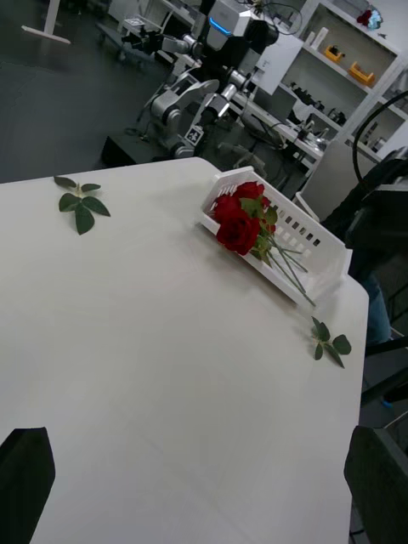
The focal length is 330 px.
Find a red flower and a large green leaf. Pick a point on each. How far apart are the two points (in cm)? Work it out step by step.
Red flower: pixel (248, 189), depth ≈ 80.9 cm
Large green leaf: pixel (68, 201), depth ≈ 60.3 cm
Gap across the image ≈ 36.2 cm
Depth gap = 80.9 − 60.3 = 20.6 cm
Straight-line distance = √(gap across the image² + depth gap²) = √(36.2² + 20.6²) = 41.7 cm
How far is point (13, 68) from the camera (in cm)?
273.0
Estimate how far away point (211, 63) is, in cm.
204.6
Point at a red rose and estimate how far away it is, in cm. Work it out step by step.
Pixel: (241, 233)
Edge pixels: (229, 249), (247, 215)
Size in the image = √((247 − 229)² + (249 − 215)²) = 38 px
True size ≈ 8.2 cm
Distance from the camera = focal length × true size / size in the image = 330 × 8.2 / 38 = 71.2 cm
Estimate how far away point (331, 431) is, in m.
0.538
